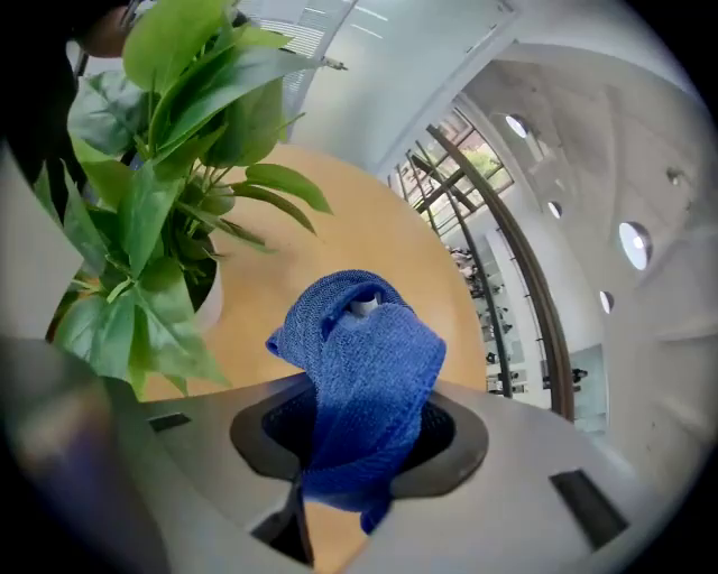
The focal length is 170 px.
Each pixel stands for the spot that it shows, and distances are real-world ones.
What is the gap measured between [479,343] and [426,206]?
105.4cm

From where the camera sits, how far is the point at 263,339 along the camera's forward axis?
0.198 m

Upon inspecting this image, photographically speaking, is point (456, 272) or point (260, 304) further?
point (456, 272)

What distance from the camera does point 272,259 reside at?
0.807ft

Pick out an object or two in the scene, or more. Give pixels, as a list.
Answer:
- blue cloth [365,359]
- white pot [211,301]

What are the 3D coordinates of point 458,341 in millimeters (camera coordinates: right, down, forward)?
(253, 137, 390)

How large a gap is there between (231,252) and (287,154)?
1.132 ft

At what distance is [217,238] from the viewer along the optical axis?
21.1 centimetres

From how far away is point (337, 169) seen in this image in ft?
1.439

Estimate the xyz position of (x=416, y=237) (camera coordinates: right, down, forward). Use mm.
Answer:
(170, -153, 483)

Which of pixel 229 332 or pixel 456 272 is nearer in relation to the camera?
pixel 229 332

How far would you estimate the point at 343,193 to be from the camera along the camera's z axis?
40.3cm

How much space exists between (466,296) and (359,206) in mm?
427

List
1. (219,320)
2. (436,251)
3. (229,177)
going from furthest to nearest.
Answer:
(436,251) > (229,177) > (219,320)

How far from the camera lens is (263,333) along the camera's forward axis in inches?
7.88

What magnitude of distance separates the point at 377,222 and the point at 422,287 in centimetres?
19.8

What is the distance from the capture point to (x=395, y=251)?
40.2cm

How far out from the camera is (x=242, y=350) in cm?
17.9
